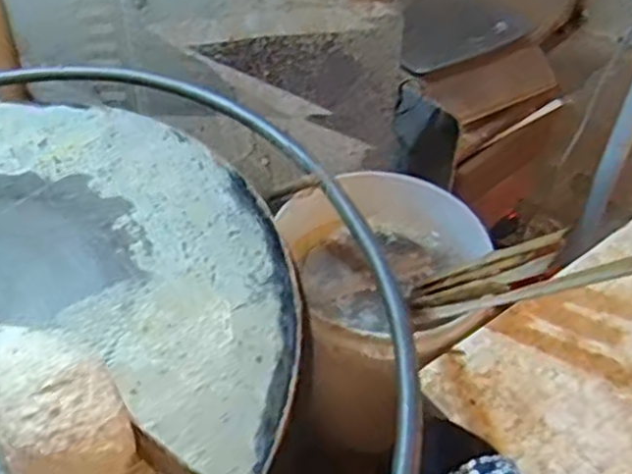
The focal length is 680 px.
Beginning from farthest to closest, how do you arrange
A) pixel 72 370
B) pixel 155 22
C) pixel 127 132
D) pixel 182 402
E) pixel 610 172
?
1. pixel 610 172
2. pixel 155 22
3. pixel 127 132
4. pixel 182 402
5. pixel 72 370

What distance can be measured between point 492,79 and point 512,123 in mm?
104

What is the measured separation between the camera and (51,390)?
1.523 ft

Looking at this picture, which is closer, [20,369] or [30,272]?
[20,369]

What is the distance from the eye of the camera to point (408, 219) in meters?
1.010

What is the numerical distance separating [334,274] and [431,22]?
1.082 meters

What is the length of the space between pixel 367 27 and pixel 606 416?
1.907 feet

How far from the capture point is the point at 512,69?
145.8 cm

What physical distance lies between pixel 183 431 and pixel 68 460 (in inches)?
3.58

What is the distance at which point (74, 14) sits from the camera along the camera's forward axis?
97.4cm

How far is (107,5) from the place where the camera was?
0.970 m

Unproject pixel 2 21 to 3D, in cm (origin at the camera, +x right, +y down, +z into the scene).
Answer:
(-48.3, -33.3, 98.4)

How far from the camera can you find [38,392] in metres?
0.464

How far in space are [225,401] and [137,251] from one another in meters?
0.180

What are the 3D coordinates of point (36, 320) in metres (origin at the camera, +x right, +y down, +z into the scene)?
(-0.245, 0.074, 0.581)

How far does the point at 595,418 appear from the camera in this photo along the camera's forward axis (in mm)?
747

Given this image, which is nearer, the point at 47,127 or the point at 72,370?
the point at 72,370

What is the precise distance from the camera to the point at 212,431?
523 millimetres

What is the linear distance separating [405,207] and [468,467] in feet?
1.512

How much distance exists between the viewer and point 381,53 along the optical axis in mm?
1013

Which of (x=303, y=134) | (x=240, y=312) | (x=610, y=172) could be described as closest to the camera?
(x=240, y=312)

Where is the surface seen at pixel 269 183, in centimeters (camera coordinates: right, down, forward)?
(-8.0, -9.2, 114.9)

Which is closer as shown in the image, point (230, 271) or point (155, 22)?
point (230, 271)
